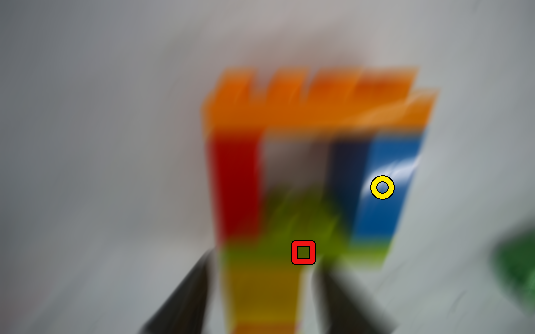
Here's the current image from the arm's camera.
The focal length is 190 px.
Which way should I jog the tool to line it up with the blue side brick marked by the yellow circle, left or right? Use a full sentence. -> To line up with the blue side brick marked by the yellow circle, the gripper must shift right.
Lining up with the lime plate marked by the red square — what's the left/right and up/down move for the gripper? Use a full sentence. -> For the TCP to aim directly at the lime plate marked by the red square, the required in-plane correction is 0.014 meters to the right and 0.029 meters up.
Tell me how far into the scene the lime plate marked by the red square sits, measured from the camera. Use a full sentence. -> From the viewpoint of this photo, the lime plate marked by the red square is 0.069 meters away.
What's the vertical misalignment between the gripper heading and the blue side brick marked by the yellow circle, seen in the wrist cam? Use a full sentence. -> The vertical component of the blue side brick marked by the yellow circle's offset from the gripper axis, in the wrist image, is 0.054 meters up.
